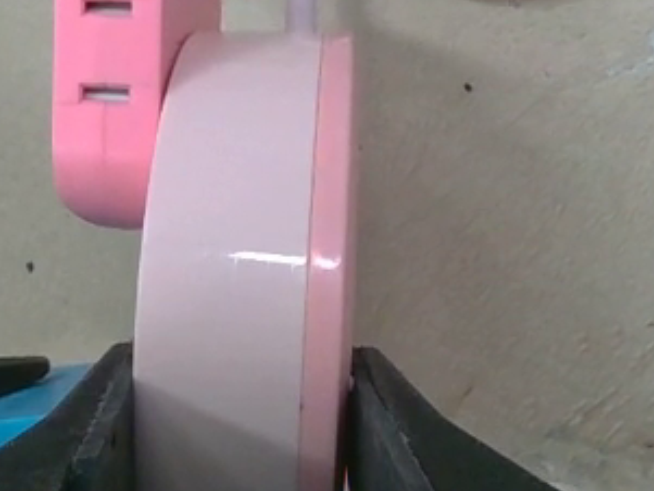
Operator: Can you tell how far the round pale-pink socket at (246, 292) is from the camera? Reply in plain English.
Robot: The camera is 0.123 m from the round pale-pink socket at (246, 292).
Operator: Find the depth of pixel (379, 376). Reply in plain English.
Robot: That's 0.127 m.
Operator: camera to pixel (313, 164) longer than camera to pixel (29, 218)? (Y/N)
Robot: N
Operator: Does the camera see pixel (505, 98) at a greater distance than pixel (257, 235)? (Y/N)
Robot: Y
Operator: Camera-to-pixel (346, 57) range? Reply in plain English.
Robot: I'd say 0.142 m.
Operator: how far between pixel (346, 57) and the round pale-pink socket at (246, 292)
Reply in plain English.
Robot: My estimate is 0.041 m.
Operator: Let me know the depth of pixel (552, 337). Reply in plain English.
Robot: That's 0.218 m.
